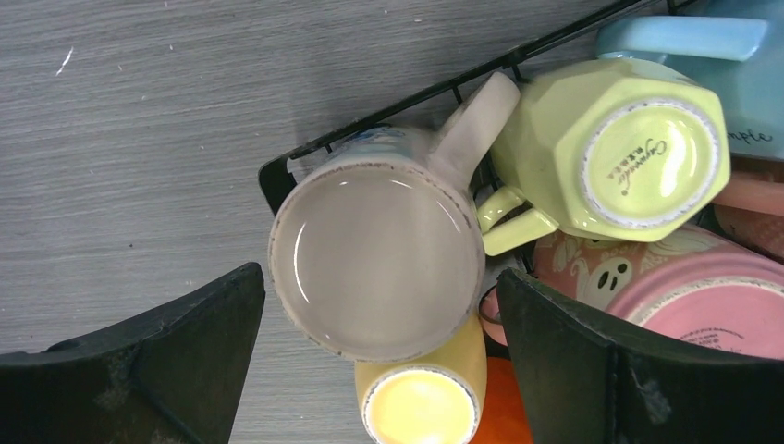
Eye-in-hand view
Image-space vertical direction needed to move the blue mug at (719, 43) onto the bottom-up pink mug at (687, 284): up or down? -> Down
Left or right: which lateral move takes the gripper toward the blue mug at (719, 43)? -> Right
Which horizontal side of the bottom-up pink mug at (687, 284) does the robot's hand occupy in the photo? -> Left
